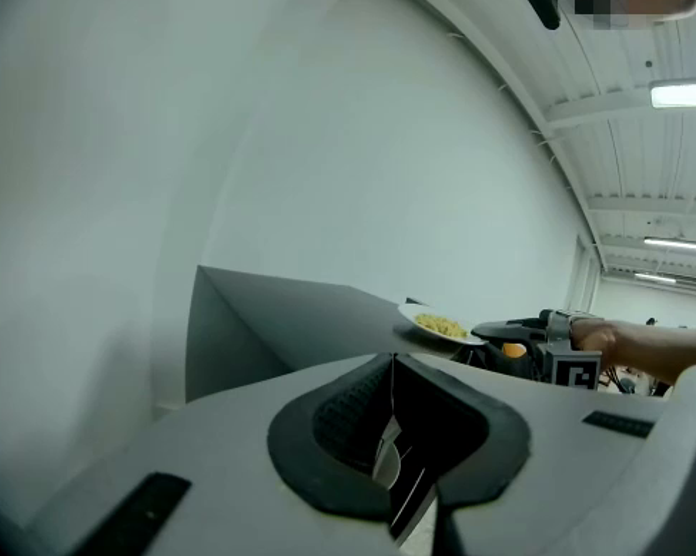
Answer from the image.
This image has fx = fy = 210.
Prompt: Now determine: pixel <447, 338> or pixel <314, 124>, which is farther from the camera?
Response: Pixel <314, 124>.

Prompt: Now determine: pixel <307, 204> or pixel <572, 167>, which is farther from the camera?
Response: Pixel <572, 167>.

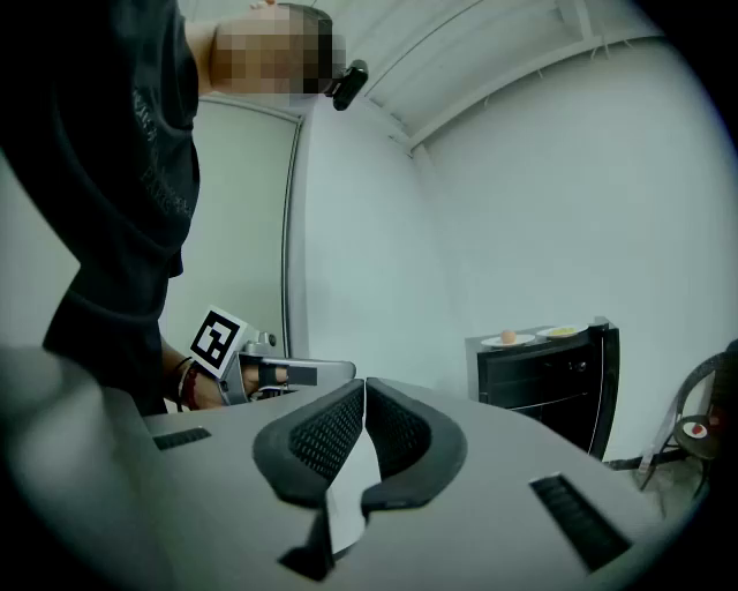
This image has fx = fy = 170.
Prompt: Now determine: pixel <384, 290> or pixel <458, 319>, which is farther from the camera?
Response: Pixel <458, 319>.

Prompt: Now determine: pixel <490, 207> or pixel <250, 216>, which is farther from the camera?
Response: Pixel <490, 207>.

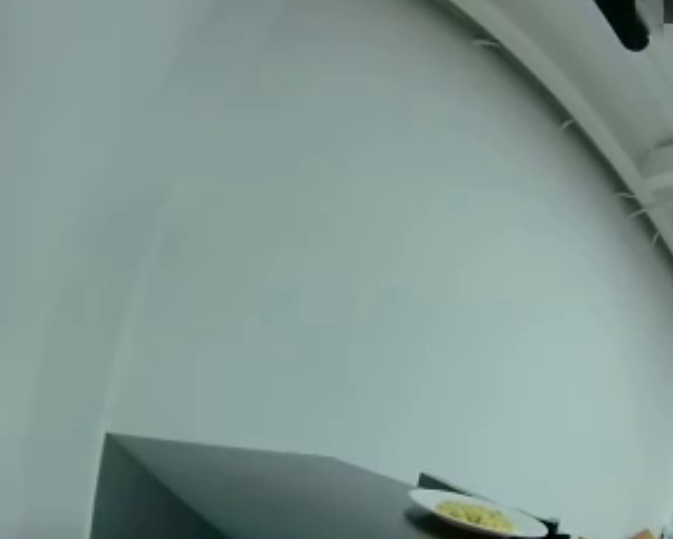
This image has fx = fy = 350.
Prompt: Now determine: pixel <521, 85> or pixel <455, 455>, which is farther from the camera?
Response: Pixel <521, 85>.

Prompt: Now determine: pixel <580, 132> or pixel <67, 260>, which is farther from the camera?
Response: Pixel <580, 132>.

